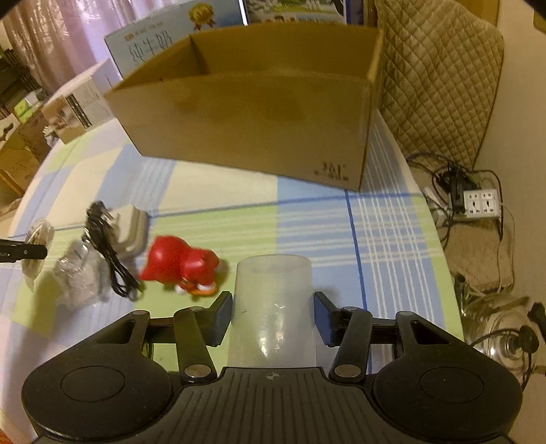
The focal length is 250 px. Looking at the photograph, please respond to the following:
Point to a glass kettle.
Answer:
[502, 328]

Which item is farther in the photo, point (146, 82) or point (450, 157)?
point (450, 157)

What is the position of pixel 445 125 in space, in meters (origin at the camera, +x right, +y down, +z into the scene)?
(0.473, -0.306, 0.535)

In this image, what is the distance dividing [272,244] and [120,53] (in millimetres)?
486

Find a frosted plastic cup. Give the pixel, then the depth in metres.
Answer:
(273,307), 0.118 metres

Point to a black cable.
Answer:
[111, 252]

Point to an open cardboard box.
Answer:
(259,123)

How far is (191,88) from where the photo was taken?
0.21m

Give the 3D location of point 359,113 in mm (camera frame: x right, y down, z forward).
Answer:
(67, -96, 174)

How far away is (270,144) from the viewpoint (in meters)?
0.24

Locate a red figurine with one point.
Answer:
(180, 263)

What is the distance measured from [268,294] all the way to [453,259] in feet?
1.93

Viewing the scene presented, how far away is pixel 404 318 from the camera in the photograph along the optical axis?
0.265ft

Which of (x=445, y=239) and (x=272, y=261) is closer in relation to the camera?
(x=272, y=261)

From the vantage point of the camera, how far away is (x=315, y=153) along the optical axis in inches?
9.13

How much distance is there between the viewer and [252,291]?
125 mm

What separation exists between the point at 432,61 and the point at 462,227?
0.43 m

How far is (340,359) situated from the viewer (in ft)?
0.21

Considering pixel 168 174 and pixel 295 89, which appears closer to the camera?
pixel 295 89

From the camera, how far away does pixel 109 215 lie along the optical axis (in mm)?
249

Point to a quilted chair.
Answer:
(440, 79)

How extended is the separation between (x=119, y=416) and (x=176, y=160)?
34.7 cm

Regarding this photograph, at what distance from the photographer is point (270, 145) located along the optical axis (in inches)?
9.66
